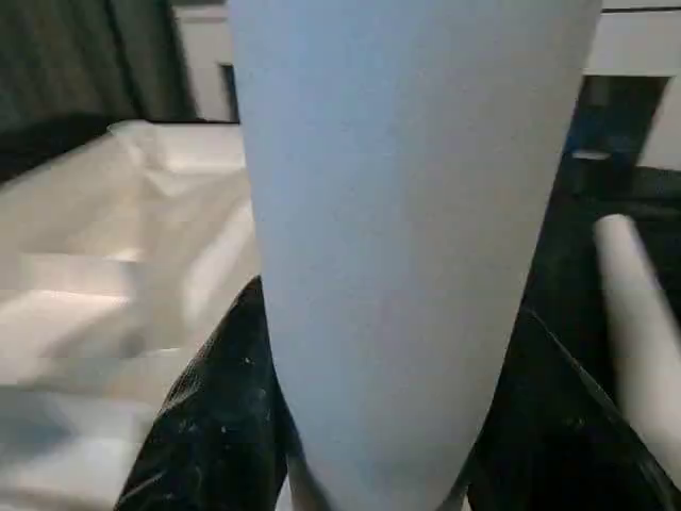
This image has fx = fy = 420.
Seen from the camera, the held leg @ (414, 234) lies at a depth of 5.0 centimetres.
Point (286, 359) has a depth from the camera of 6.7 centimetres.
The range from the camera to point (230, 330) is 7.1 centimetres.
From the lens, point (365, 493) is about 7.2 centimetres away.
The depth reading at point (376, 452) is 6.7 centimetres.
